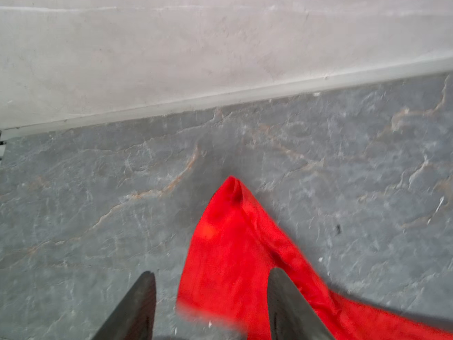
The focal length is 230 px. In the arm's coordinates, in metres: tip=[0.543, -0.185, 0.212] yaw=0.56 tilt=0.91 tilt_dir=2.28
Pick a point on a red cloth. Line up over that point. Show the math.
Red cloth: pixel (241, 245)
Where the gripper would land: (241, 278)
Gap right in the image ≈ 0.002 m
Gap up in the image ≈ 0.033 m
Image right, in the arm's axes = (cos(yaw), sin(yaw)) = (cos(0.56), sin(0.56)) = (0.847, 0.531)
Image up, in the arm's axes = (-sin(yaw), cos(yaw)) = (-0.531, 0.847)
Move = gap right × image right + gap up × image up = 0.002 × (0.847, 0.531) + 0.033 × (-0.531, 0.847) = (-0.016, 0.029) m
Goal = tip + move = (0.543, -0.185) + (-0.016, 0.029) = (0.527, -0.156) m
Length of the move = √((-0.016)² + 0.029²) = 0.033 m
Lined up before moving (within 0.02 m)? 0.033 ≥ 0.02, so no
